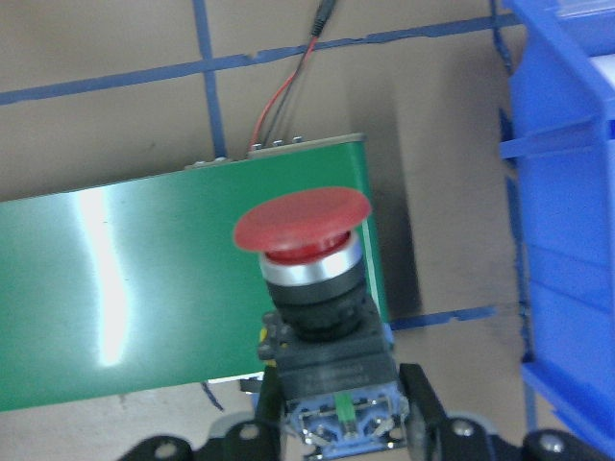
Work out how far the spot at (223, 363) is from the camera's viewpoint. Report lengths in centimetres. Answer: The spot at (223, 363) sits about 31.8 cm away.
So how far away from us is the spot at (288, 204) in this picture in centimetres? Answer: The camera is 14.1 cm from the spot at (288, 204).
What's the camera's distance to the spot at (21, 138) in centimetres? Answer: The spot at (21, 138) sits about 38.5 cm away.
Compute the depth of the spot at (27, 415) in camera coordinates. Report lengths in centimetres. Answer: Approximately 40.5 cm.
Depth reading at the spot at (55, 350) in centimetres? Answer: 31.8 cm, roughly.
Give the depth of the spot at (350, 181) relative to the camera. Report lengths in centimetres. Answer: 30.8 cm or so.
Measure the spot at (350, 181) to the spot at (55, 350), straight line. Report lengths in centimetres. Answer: 24.1 cm
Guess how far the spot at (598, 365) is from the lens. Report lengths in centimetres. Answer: That's 28.8 cm.
